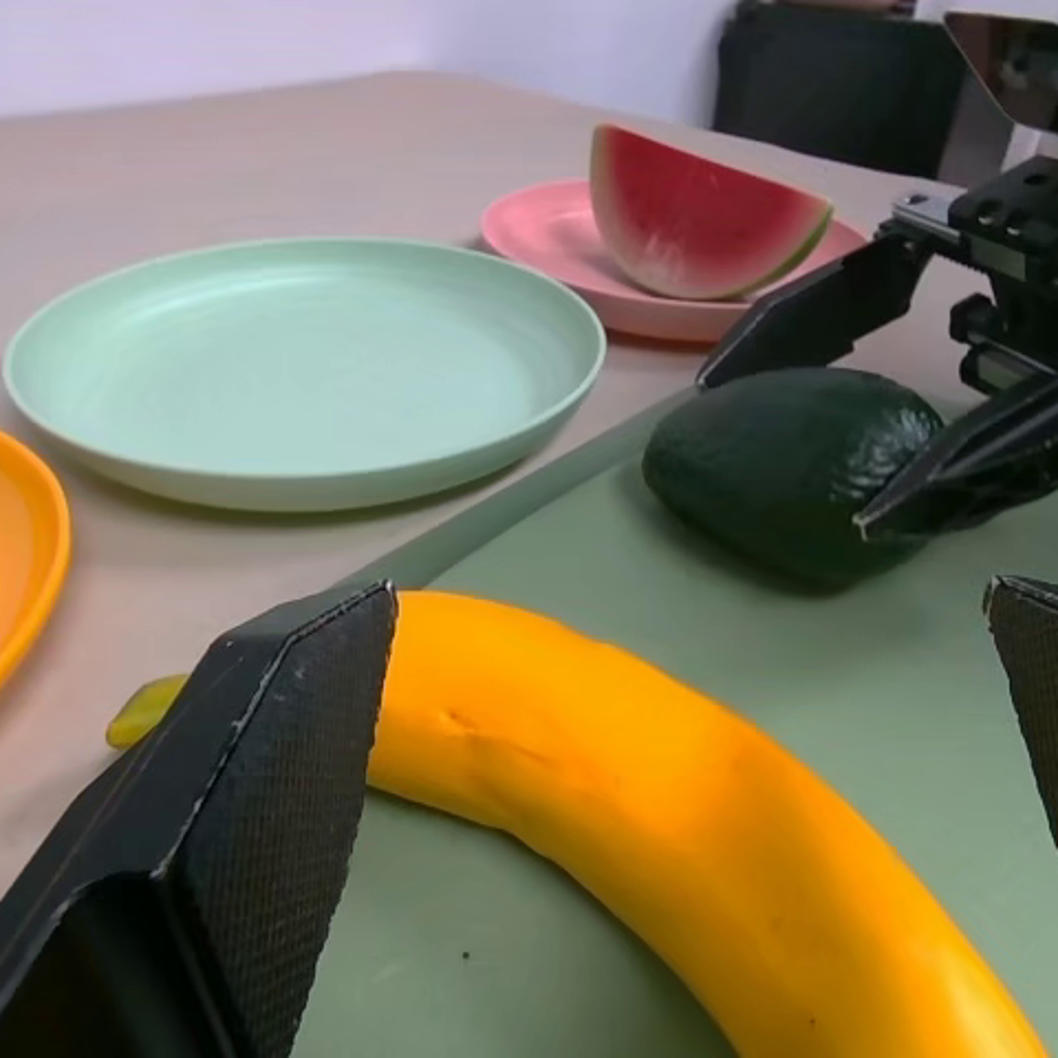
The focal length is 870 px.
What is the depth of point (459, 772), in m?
0.152
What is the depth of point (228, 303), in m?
0.369
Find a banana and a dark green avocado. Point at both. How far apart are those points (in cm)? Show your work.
Banana: pixel (530, 728), depth ≈ 14.8 cm
Dark green avocado: pixel (770, 461), depth ≈ 21.7 cm
Gap across the image ≈ 7.4 cm
Depth gap = 21.7 - 14.8 = 6.9 cm
Total distance = sqrt(gap across the image^2 + depth gap^2) = sqrt(7.4^2 + 6.9^2) = 10.1 cm
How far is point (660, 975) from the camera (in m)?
0.147
